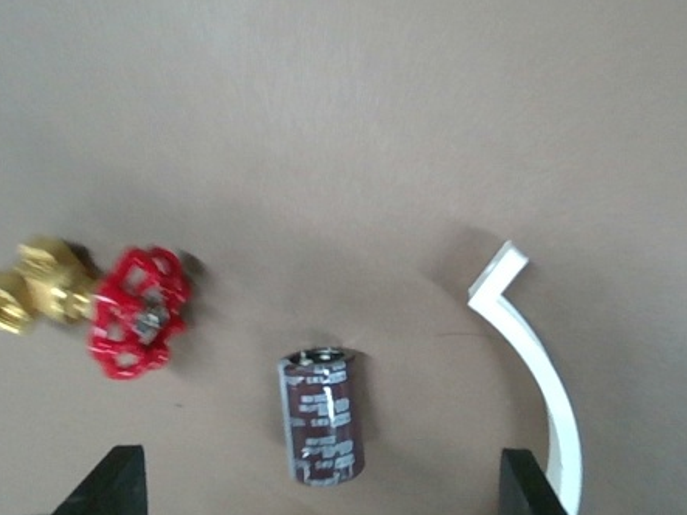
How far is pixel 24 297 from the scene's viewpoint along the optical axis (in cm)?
23.1

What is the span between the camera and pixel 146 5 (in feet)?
0.799

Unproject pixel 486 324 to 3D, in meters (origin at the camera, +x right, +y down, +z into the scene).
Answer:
(0.057, 0.027, 0.237)

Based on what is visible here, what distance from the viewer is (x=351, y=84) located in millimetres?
234

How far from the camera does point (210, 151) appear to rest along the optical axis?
9.68 inches

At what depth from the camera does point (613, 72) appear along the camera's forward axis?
0.219m

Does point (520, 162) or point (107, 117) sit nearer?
point (520, 162)

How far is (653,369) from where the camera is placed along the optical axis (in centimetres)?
22.8

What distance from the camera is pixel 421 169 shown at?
0.767ft

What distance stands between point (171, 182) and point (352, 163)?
0.249 feet

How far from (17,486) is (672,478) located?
0.281m

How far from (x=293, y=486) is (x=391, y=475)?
0.138 ft

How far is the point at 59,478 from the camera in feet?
0.894

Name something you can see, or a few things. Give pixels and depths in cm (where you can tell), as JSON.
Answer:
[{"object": "red-handled brass valve", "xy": [92, 307]}, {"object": "capacitor", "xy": [321, 418], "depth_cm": 22.4}]

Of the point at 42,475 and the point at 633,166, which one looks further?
the point at 42,475

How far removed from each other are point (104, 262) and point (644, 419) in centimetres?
22.9

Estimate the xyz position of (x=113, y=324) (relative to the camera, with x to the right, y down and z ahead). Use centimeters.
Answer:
(-8.0, 2.4, 21.3)

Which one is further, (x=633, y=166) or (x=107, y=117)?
(x=107, y=117)
